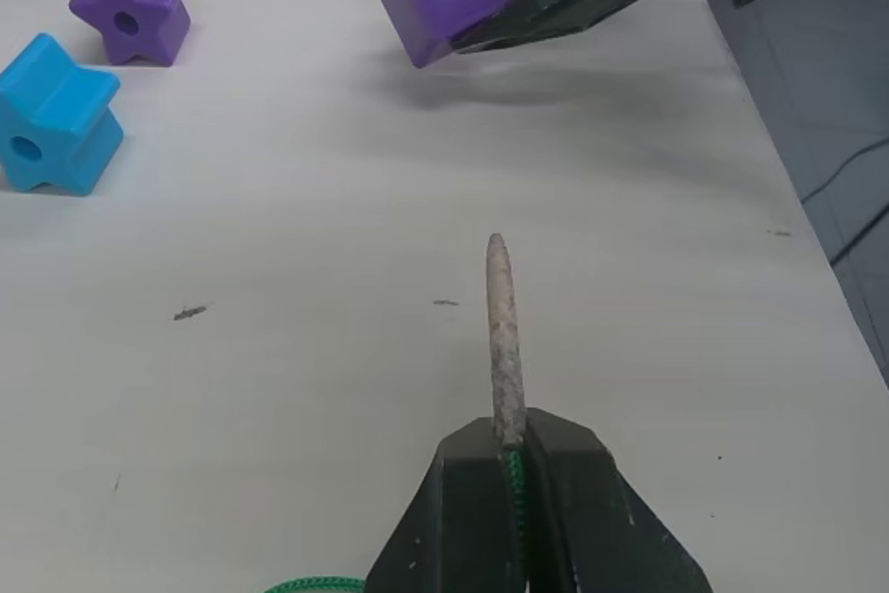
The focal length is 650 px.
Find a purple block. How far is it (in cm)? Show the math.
Position in the image: (143, 20)
Edge pixels: (89, 24), (189, 24)
Size in the image = 189 - 89 = 100 px
Actual size ~ 3.4 cm
Depth = focal length * actual size / size in the image = 650 * 3.4 / 100 = 22.1 cm
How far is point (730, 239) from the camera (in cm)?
18.2
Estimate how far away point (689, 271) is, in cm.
17.4
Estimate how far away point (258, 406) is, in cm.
14.7
